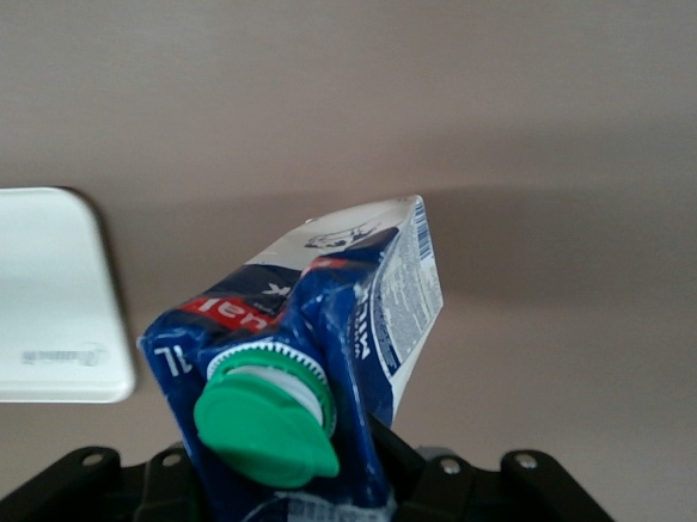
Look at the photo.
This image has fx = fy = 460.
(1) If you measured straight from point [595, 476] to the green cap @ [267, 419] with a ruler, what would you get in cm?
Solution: The green cap @ [267, 419] lies at a distance from point [595, 476] of about 49.5 cm.
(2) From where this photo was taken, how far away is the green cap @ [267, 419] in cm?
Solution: Measured from the camera, the green cap @ [267, 419] is 9.6 cm away.
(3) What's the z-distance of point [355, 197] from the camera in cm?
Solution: The distance between the lens and point [355, 197] is 37.8 cm.
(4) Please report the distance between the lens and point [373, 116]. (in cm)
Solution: From the lens, point [373, 116] is about 35.3 cm away.
